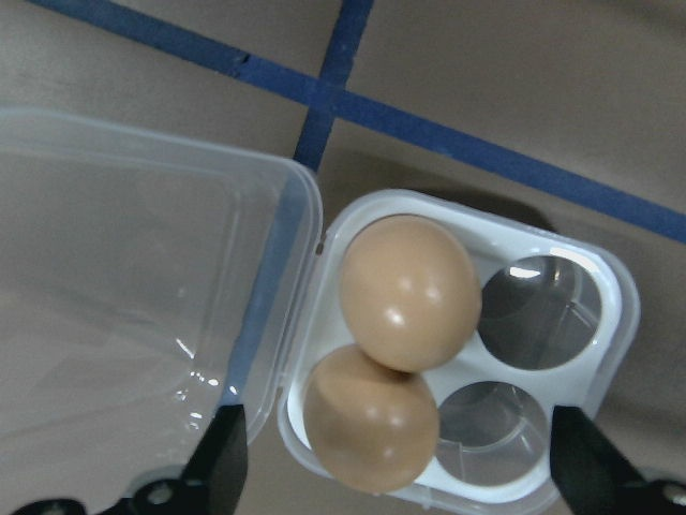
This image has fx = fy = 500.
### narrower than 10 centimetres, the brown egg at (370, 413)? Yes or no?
yes

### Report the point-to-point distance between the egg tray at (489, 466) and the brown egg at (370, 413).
around 6.9 centimetres

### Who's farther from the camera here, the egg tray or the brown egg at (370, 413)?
the egg tray

